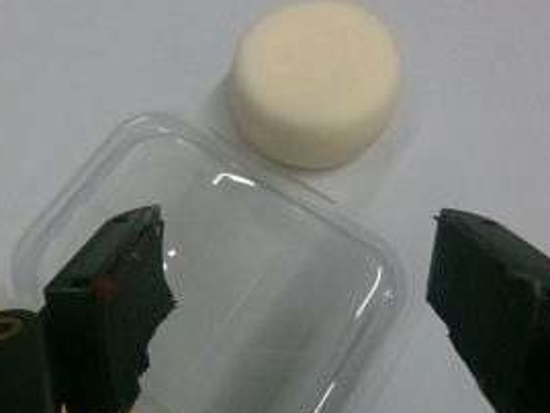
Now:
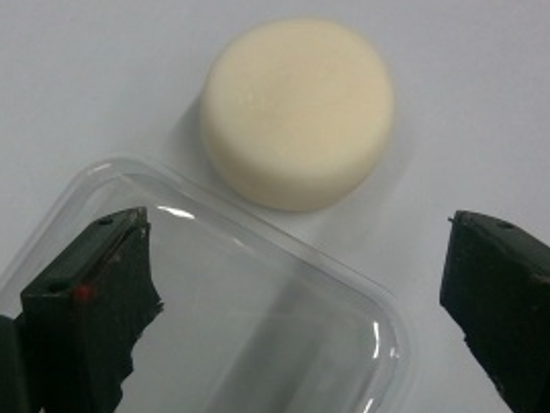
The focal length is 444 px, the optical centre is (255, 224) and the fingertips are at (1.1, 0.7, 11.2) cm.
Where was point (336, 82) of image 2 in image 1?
[350, 50]
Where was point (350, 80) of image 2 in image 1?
[363, 49]
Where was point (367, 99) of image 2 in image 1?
[376, 64]
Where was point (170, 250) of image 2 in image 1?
[200, 202]
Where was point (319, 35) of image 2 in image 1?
[338, 12]
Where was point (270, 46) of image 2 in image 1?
[294, 17]
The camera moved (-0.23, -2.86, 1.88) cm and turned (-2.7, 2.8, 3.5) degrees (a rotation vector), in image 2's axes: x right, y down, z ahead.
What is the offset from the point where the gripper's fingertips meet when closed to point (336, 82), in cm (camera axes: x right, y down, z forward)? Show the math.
Same point in image 1: (350, 50)
Lens distortion: small
Corrected for the turn = (350, 50) rotated by (2.7, -2.8, -3.5) degrees = (318, 22)
Shift in y = 22 - 82 = -60 px
Pixels from centre = 22 - 224 = -202 px
Depth = (focal length * move down - pixels from centre * move ahead) / shift = (444 * (-2.86) - (-202) * 1.88) / (-60) = (-1269.84 - (-379.76)) / (-60) = -890.08 / (-60) = 14.8 cm
Right of the camera = (x - centre x) * depth / focal length = (336 - 255) * 14.8 / 444 = 2.7 cm
Down from the camera = (y - centre y) * depth / focal length = (82 - 224) * 14.8 / 444 = -4.7 cm
Offset = (right, down, depth) - fingertips = (2.7, -4.7, 14.8) - (1.1, 0.7, 11.2) = (1.6, -5.4, 3.6) cm
Between the fingers? no
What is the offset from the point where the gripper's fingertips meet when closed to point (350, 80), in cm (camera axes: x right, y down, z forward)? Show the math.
Same point in image 1: (363, 49)
Lens distortion: small
Corrected for the turn = (363, 49) rotated by (2.7, -2.8, -3.5) degrees = (331, 21)
Shift in y = 21 - 80 = -59 px
Pixels from centre = 21 - 224 = -203 px
Depth = (focal length * move down - pixels from centre * move ahead) / shift = (444 * (-2.86) - (-203) * 1.88) / (-59) = (-1269.84 - (-381.64)) / (-59) = -888.2 / (-59) = 15.1 cm
Right of the camera = (x - centre x) * depth / focal length = (350 - 255) * 15.1 / 444 = 3.2 cm
Down from the camera = (y - centre y) * depth / focal length = (80 - 224) * 15.1 / 444 = -4.9 cm
Offset = (right, down, depth) - fingertips = (3.2, -4.9, 15.1) - (1.1, 0.7, 11.2) = (2.1, -5.6, 3.9) cm
Between the fingers? no
